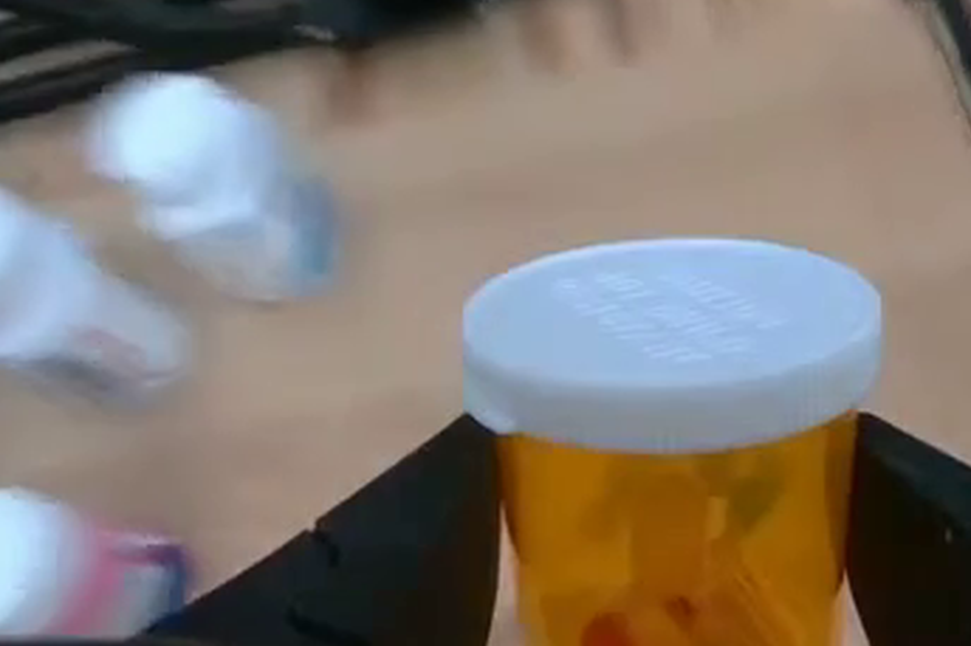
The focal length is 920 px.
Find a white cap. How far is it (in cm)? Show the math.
Location: (664, 345)
Edge pixels: (464, 346), (879, 346)
Size in pixels = 879 - 464 = 415 px
Actual size ~ 4.2 cm
Distance = focal length * actual size / size in pixels = 920 * 4.2 / 415 = 9.3 cm
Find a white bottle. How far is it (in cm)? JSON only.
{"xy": [187, 142], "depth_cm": 27.6}
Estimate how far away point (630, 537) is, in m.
0.09
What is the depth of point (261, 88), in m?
0.58
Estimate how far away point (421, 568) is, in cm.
7.1
